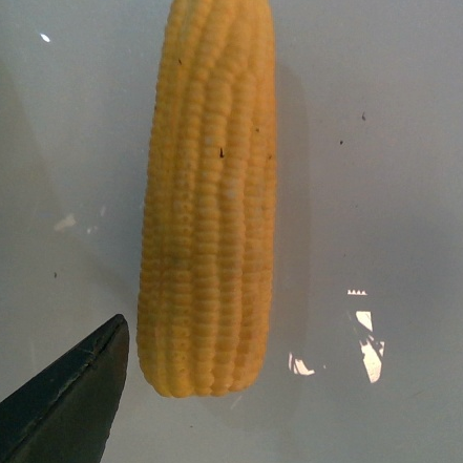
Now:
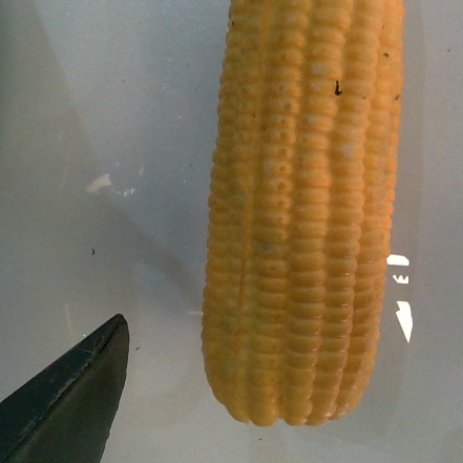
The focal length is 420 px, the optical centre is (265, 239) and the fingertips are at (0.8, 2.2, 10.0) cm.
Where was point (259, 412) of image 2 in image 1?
[175, 384]
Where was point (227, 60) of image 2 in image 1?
[151, 132]
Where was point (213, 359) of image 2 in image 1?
[143, 348]
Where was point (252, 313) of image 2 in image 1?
[168, 310]
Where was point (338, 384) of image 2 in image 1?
[232, 361]
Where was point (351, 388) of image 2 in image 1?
[243, 365]
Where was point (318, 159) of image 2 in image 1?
[210, 200]
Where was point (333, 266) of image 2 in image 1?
[224, 274]
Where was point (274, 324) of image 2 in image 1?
[184, 317]
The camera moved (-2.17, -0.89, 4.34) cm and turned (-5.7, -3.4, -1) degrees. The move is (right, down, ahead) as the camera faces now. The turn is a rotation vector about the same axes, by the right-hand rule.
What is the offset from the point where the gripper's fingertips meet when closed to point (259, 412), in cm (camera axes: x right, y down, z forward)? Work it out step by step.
In image 1: (175, 384)
Lens distortion: small
Without the rotation = (175, 384) rotated by (5.7, 3.4, 1) degrees = (201, 336)
Shift in y = 336 - 412 = -76 px
Pixels from centre = 336 - 239 = 97 px
Depth = (focal length · move down - pixels from centre · move ahead) / shift = (420 · (-0.89) - 97 · 4.34) / (-76) = (-373.8 - 420.98) / (-76) = -794.78 / (-76) = 10.5 cm
Right of the camera = (x - centre x) · depth / focal length = (259 - 265) · 10.5 / 420 = -0.1 cm
Down from the camera = (y - centre y) · depth / focal length = (412 - 239) · 10.5 / 420 = 4.3 cm
From the fingertips = (right, down, depth) - fingertips = (-0.1, 4.3, 10.5) - (0.8, 2.2, 10.0) = (-0.9, 2.1, 0.5) cm
Is that point where the fingertips would close? no
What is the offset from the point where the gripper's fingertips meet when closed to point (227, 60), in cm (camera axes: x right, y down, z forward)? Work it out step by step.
In image 1: (151, 132)
Lens distortion: small
Without the rotation = (151, 132) rotated by (5.7, 3.4, 1) degrees = (177, 86)
Shift in x = 177 - 227 = -50 px
Pixels from centre = 177 - 265 = -88 px
Depth = (focal length · move right - pixels from centre · move ahead) / shift = (420 · (-2.17) - (-88) · 4.34) / (-50) = (-911.4 - (-381.92)) / (-50) = -529.48 / (-50) = 10.6 cm
Right of the camera = (x - centre x) · depth / focal length = (227 - 265) · 10.6 / 420 = -1.0 cm
Down from the camera = (y - centre y) · depth / focal length = (60 - 239) · 10.6 / 420 = -4.5 cm
From the fingertips = (right, down, depth) - fingertips = (-1.0, -4.5, 10.6) - (0.8, 2.2, 10.0) = (-1.8, -6.7, 0.6) cm
Is that point where the fingertips would close? no
